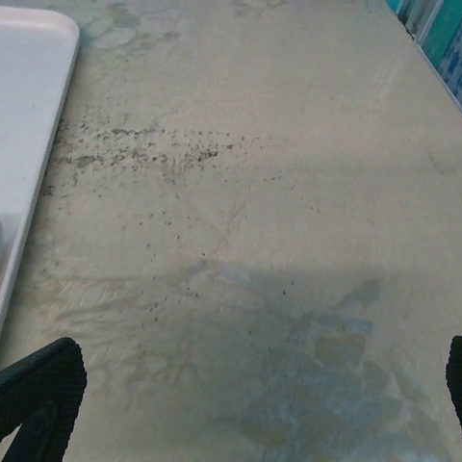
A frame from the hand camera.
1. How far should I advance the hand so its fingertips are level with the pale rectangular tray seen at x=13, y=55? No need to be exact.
26 centimetres
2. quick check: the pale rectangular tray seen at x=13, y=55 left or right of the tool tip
left
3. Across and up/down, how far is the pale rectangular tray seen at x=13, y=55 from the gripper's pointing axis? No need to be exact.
left by 20 centimetres and up by 6 centimetres
